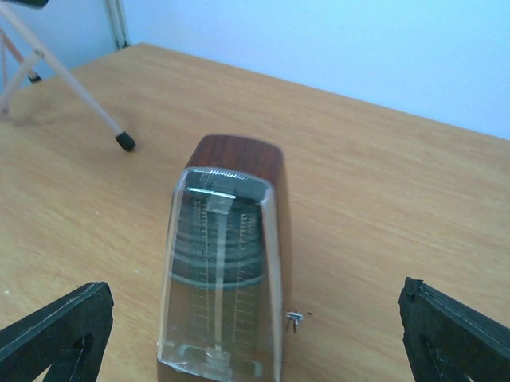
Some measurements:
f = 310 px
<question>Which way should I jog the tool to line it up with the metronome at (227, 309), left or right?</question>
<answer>Left.</answer>
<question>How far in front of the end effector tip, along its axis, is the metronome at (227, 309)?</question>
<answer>4.5 cm.</answer>
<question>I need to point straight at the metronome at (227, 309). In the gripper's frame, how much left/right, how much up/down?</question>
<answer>1.4 cm left and 5.3 cm down.</answer>
